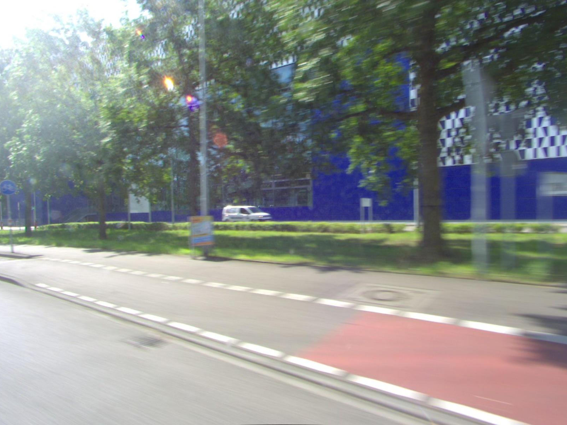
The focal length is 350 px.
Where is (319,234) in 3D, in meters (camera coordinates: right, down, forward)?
(2.06, 1.23, 20.01)

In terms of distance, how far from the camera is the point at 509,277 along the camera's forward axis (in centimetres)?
643

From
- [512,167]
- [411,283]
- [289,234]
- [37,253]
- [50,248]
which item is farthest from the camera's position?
[289,234]

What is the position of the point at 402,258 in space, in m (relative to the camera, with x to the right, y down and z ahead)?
(3.25, 1.21, 9.53)

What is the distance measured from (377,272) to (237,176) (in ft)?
47.3

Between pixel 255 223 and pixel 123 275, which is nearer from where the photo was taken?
pixel 123 275

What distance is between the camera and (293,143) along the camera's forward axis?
15173mm

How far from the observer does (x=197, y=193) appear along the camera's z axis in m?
16.6

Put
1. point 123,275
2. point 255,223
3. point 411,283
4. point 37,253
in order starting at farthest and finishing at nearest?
1. point 255,223
2. point 37,253
3. point 123,275
4. point 411,283

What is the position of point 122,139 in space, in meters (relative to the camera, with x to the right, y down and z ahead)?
(-6.73, -2.95, 14.58)

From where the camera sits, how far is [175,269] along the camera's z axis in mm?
9026

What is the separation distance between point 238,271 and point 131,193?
25117 millimetres

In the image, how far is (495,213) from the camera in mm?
28781

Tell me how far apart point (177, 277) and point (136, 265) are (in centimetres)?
246

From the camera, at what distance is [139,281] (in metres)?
7.86

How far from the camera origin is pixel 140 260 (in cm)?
1075

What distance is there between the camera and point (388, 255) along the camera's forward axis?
11.0 metres

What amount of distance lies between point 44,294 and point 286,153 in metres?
8.47

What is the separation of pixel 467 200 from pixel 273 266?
86.8 feet

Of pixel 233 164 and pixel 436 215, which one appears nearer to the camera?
pixel 436 215

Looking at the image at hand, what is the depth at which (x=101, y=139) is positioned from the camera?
15502 mm

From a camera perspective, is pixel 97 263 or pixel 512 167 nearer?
pixel 512 167

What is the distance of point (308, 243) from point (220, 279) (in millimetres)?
7979
